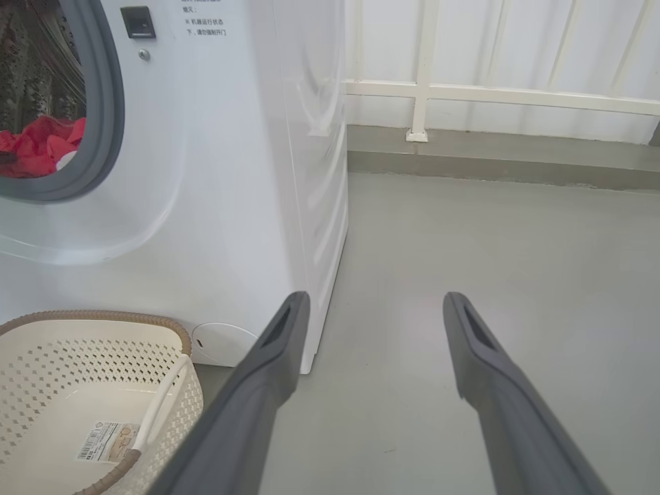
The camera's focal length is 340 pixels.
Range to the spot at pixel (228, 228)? Roughly 32.5 cm.
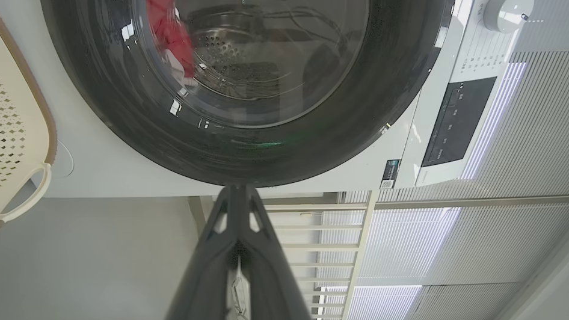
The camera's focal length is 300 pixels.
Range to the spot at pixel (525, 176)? Roughly 152.4 cm.
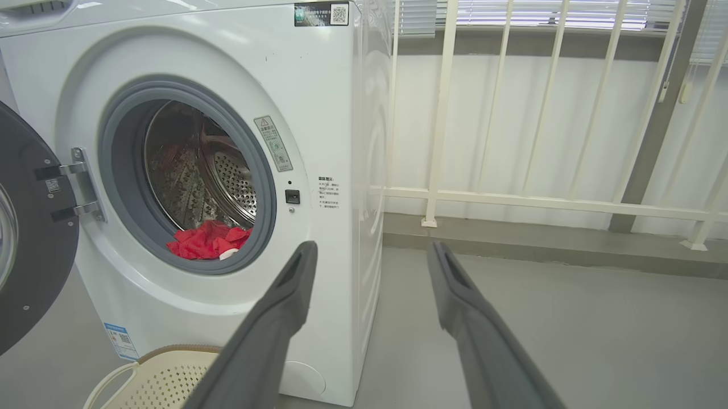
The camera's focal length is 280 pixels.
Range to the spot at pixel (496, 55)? Roughly 92.3 cm.
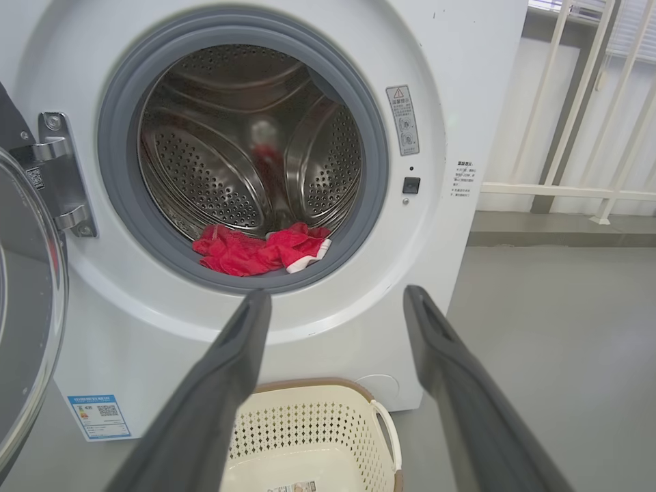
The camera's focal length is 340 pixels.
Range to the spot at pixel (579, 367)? Roughly 70.6 cm.
